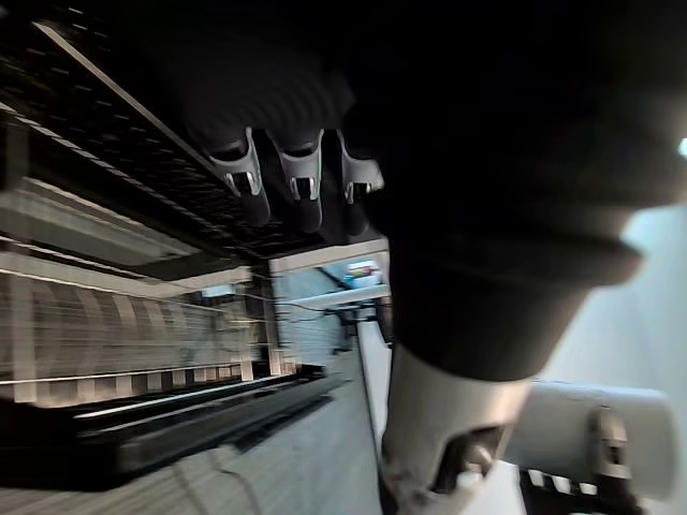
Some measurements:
depth reading for pixel column 652, row 189 = 0.113 m
distance pixel column 103, row 48 to pixel column 636, row 170 = 0.330 m
d(pixel column 148, row 453, pixel column 509, row 296) = 0.278 m
lens-to-pixel column 382, row 166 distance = 0.144 m
pixel column 103, row 48 camera distance = 0.236 m
pixel column 652, row 189 ↔ pixel column 661, row 159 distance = 0.010 m
which farther pixel column 509, row 296 vs pixel column 148, row 453 = Pixel column 148, row 453
pixel column 636, row 170 depth estimate = 0.110 m
